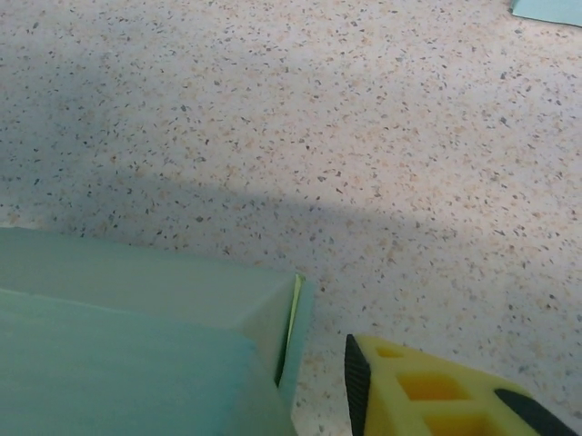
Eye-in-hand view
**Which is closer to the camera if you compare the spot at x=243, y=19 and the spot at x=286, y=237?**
spot at x=286, y=237

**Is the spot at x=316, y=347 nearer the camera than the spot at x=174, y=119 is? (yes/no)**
Yes.

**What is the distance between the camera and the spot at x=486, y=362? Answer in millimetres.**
164

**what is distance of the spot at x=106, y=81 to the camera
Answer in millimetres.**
230

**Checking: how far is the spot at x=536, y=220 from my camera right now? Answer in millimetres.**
184

